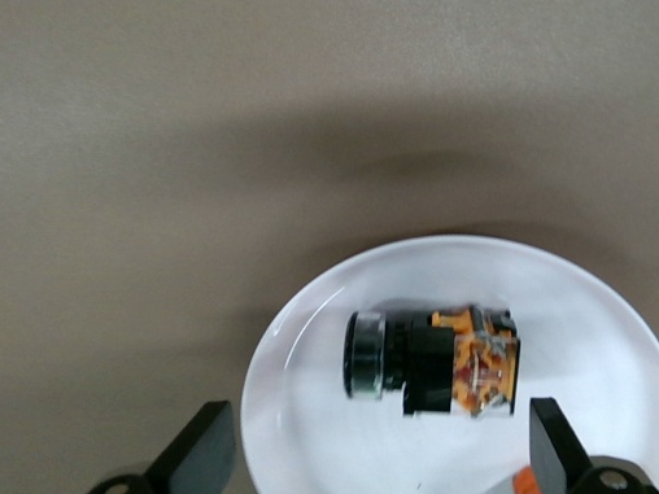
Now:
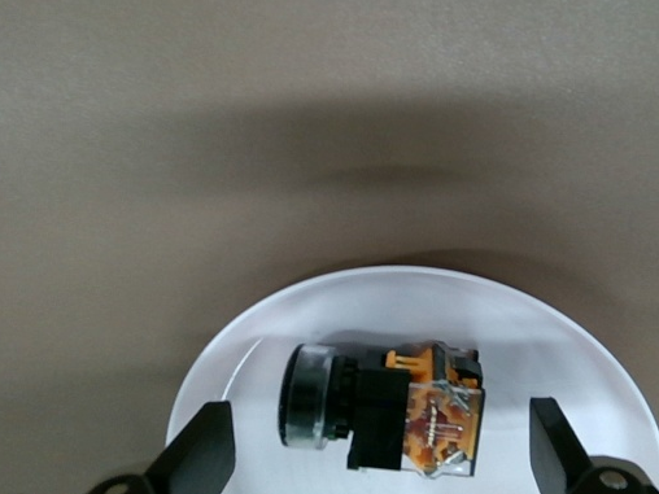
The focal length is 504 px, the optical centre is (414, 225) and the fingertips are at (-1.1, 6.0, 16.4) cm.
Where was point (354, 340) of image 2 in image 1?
[402, 306]
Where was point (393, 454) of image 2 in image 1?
[443, 399]
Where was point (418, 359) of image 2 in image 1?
[459, 318]
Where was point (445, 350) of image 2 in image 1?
[481, 310]
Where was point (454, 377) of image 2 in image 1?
[492, 331]
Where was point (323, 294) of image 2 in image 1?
[372, 267]
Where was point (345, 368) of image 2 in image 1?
[397, 329]
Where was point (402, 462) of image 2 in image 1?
[452, 405]
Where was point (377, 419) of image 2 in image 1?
[427, 370]
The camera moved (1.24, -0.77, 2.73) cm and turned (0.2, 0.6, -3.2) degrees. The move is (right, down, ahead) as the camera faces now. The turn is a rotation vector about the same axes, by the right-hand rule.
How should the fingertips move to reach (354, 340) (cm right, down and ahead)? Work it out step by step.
Match in image 1: (402, 306)
Lens distortion: small
Corrected for the turn = (402, 306) rotated by (-0.2, -0.6, 3.2) degrees = (392, 307)
Parallax in x = 392 - 354 = 38 px
Pixels from centre = 392 - 414 = -22 px
Depth = (focal length * move right - pixels from centre * move ahead) / parallax = (504 * 1.24 - (-22) * 2.73) / 38 = (624.96 - (-60.06)) / 38 = 685.02 / 38 = 18.0 cm
Right of the camera = (x - centre x) * depth / focal length = (354 - 414) * 18.0 / 504 = -2.1 cm
Down from the camera = (y - centre y) * depth / focal length = (340 - 225) * 18.0 / 504 = 4.1 cm
From the fingertips = (right, down, depth) - fingertips = (-2.1, 4.1, 18.0) - (-1.1, 6.0, 16.4) = (-1.0, -1.9, 1.6) cm
If I closed now, would that point be between the fingertips? no
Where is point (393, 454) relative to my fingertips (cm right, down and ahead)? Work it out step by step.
Match in image 1: (443, 399)
Lens distortion: small
Corrected for the turn = (443, 399) rotated by (-0.2, -0.6, 3.2) degrees = (428, 402)
Parallax in y = 402 - 454 = -52 px
Pixels from centre = 402 - 225 = 177 px
Depth = (focal length * move down - pixels from centre * move ahead) / parallax = (504 * (-0.77) - 177 * 2.73) / (-52) = (-388.08 - 483.21) / (-52) = -871.29 / (-52) = 16.8 cm
Right of the camera = (x - centre x) * depth / focal length = (393 - 414) * 16.8 / 504 = -0.7 cm
Down from the camera = (y - centre y) * depth / focal length = (454 - 225) * 16.8 / 504 = 7.6 cm
From the fingertips = (right, down, depth) - fingertips = (-0.7, 7.6, 16.8) - (-1.1, 6.0, 16.4) = (0.4, 1.6, 0.4) cm
If I closed now, would that point be between the fingertips? maybe
